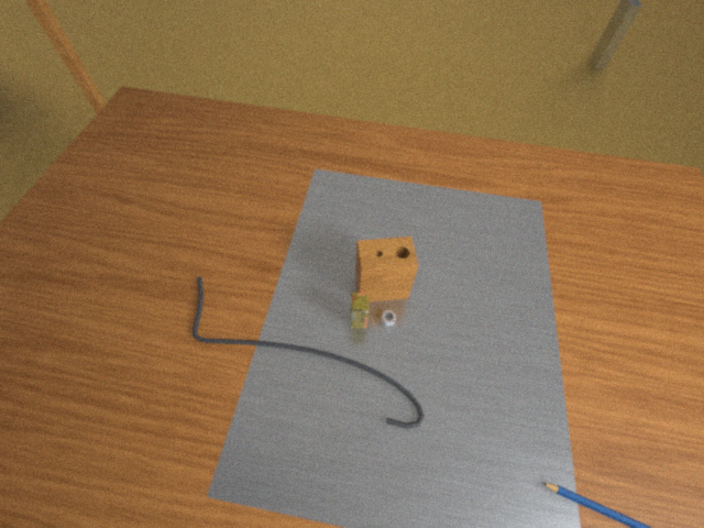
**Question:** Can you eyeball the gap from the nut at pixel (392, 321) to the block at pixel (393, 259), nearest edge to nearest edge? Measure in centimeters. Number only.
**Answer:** 1.8

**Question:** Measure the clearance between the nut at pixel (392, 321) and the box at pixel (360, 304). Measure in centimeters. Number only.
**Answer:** 1.8

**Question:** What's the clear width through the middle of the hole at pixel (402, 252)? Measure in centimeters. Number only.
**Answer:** 1.6

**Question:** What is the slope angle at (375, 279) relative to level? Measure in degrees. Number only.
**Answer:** 90

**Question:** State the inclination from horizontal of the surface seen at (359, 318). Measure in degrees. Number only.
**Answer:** 90

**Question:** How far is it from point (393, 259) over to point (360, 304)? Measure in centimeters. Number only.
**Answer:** 6.1

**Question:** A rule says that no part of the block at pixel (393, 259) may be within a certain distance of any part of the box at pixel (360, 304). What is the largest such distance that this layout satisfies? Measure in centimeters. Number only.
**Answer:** 1.3

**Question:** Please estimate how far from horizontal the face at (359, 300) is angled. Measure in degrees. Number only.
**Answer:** 0

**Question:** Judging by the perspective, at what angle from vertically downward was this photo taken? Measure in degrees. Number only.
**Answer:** 33

